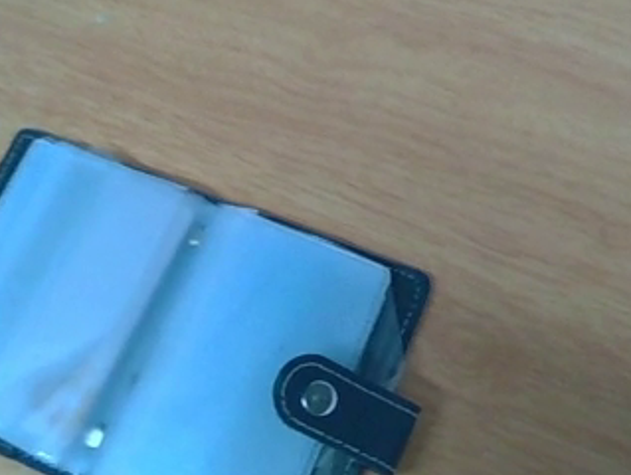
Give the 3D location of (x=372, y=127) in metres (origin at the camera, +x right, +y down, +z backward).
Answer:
(0.020, -0.038, -0.269)

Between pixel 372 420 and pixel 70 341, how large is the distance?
0.099 m

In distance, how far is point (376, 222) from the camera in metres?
0.258

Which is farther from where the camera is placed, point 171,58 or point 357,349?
point 171,58

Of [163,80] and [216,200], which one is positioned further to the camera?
[163,80]

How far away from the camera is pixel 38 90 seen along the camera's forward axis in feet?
0.950

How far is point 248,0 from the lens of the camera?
29.2cm

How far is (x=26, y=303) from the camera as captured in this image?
0.251 m

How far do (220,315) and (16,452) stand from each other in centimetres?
7.6

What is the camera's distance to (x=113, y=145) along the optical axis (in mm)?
278

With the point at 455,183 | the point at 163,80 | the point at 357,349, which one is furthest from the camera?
the point at 163,80

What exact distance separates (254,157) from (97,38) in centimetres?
8.2

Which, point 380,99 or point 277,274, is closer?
point 277,274

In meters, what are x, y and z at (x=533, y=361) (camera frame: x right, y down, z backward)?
(0.066, 0.037, -0.238)

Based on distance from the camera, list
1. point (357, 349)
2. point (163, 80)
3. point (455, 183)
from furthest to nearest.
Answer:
1. point (163, 80)
2. point (455, 183)
3. point (357, 349)

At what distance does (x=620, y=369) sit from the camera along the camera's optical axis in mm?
234

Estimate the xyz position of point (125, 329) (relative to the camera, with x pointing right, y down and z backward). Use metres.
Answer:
(-0.060, 0.029, -0.245)

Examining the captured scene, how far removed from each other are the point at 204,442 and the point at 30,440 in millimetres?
55

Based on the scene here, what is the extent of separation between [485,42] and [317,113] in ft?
0.212

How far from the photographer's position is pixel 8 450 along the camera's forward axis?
238 millimetres

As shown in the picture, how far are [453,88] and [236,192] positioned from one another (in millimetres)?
84

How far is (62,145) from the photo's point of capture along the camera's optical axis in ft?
0.881

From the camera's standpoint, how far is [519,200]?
0.255 metres
